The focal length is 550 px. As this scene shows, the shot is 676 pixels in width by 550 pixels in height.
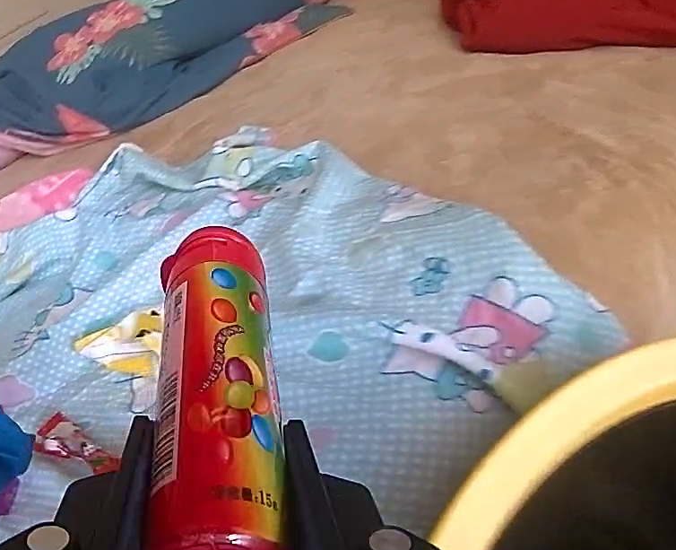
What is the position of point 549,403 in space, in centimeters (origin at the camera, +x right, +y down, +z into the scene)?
(8.5, 4.8, 20.2)

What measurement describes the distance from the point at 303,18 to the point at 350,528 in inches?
42.54

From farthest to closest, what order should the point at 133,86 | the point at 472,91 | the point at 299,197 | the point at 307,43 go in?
the point at 307,43 > the point at 133,86 > the point at 472,91 > the point at 299,197

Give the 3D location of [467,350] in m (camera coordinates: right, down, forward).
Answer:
(0.066, 0.037, 0.271)

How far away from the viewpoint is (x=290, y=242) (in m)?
0.38

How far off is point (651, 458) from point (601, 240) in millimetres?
169

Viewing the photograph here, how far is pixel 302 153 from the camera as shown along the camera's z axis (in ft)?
1.66

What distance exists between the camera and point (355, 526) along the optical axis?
83mm

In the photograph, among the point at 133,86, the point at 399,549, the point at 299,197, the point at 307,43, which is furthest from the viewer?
the point at 307,43

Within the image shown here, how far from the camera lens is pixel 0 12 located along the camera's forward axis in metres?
2.16

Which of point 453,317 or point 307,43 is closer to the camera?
point 453,317

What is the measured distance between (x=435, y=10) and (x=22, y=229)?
781 mm

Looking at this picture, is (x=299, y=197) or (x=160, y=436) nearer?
(x=160, y=436)

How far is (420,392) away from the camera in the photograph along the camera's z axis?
0.905 ft

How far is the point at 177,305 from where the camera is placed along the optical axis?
128mm

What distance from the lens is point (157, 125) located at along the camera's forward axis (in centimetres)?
84.1

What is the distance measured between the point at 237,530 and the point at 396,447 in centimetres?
18.6

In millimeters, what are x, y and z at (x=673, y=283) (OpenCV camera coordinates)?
(237, 3, 332)

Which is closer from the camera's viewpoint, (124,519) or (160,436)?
(124,519)

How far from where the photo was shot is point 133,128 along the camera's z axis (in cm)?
86.6

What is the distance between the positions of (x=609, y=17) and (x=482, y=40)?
0.17 m

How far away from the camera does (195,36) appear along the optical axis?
0.90 meters

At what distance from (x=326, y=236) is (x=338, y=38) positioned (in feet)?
2.15
